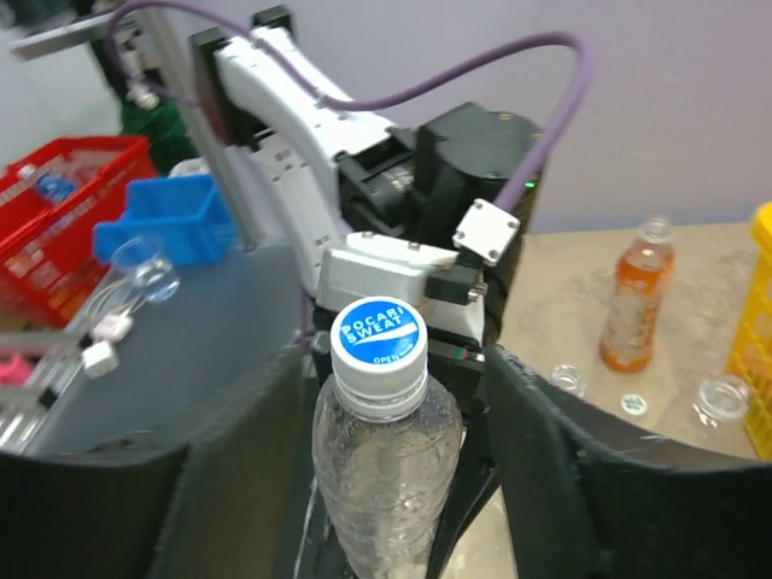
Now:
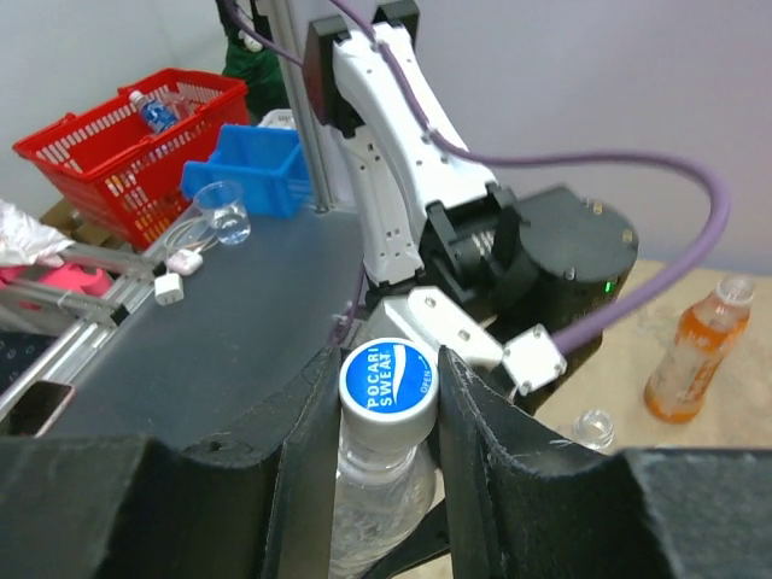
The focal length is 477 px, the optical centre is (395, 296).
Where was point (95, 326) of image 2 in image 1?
[22, 416]
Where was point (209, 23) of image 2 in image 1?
[94, 95]
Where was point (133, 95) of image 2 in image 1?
[22, 171]
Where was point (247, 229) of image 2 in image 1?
[176, 281]
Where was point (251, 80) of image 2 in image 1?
[151, 138]
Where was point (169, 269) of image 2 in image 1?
[97, 338]
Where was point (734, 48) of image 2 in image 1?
[599, 24]
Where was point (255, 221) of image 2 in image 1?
[182, 272]
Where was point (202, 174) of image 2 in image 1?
[115, 234]
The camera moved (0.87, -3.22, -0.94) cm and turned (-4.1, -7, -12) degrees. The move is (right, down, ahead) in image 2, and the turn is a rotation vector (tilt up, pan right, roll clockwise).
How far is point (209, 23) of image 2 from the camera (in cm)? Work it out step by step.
In image 1: (94, 95)
Lens distortion: small
With the camera's turn undone = (94, 95) rotated by (4.1, 7, 12) degrees = (210, 16)
Shift in y = 16 − 23 = -7 px, too small to triangulate
Depth by eye ≈ 255.2 cm
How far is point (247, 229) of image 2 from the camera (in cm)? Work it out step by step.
In image 1: (176, 281)
Lens distortion: small
With the camera's turn undone = (176, 281) rotated by (4.1, 7, 12) degrees = (252, 211)
Shift in y = 211 − 229 = -18 px
Pixels from centre = 211 − 296 = -85 px
Depth = (focal length × move down − pixels from centre × move ahead) ÷ shift = (477 × (-3.22) − (-85) × (-0.94)) ÷ (-18) = (-1535.94 − 79.9) ÷ (-18) = -1615.84 ÷ (-18) = 89.8 cm
